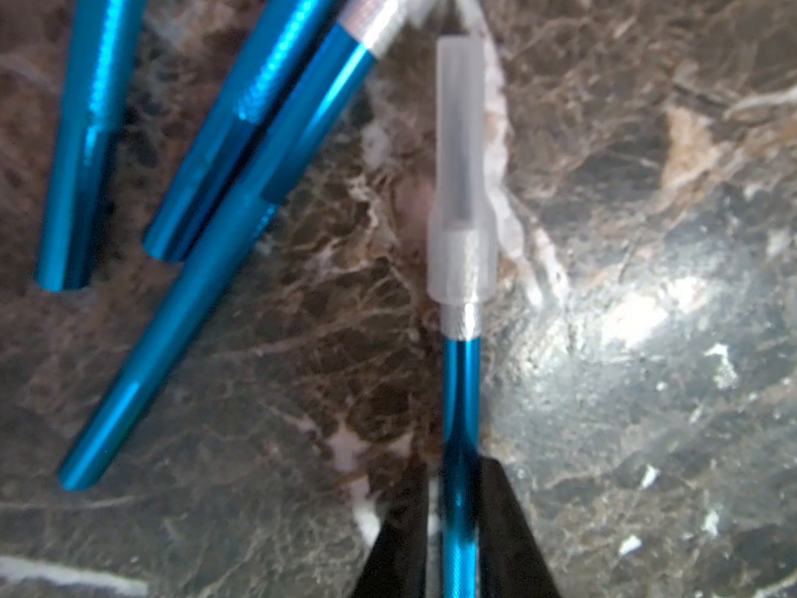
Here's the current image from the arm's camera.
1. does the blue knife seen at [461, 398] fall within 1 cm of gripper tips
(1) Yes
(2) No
2
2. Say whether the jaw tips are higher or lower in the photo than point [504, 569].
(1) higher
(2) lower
1
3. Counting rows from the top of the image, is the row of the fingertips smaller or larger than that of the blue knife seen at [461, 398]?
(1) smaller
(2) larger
2
